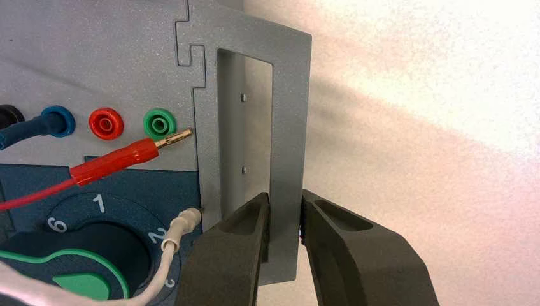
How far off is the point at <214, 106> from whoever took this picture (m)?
The depth is 0.11 metres.
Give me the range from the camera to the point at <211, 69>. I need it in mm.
I'd say 108 millimetres.
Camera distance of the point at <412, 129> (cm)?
It's 20 centimetres away.
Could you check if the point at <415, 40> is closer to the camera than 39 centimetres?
yep
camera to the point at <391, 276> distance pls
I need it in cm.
7 centimetres from the camera.
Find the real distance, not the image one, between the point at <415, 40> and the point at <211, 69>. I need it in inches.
Roughly 6 inches in a straight line.
